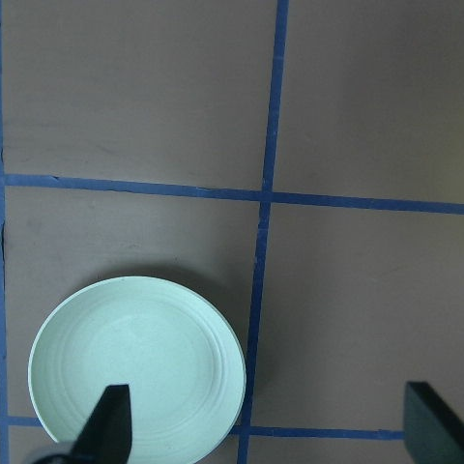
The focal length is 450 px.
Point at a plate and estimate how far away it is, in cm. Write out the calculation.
Location: (142, 333)
Opposite edges: (35, 338), (242, 400)
Apparent span = sqrt((242 - 35)^2 + (400 - 338)^2) = 216 px
True span ≈ 19.8 cm
Distance = focal length * true span / apparent span = 450 * 19.8 / 216 = 41.2 cm
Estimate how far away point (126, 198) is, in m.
0.41
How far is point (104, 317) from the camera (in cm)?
42.5
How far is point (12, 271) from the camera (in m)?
0.42
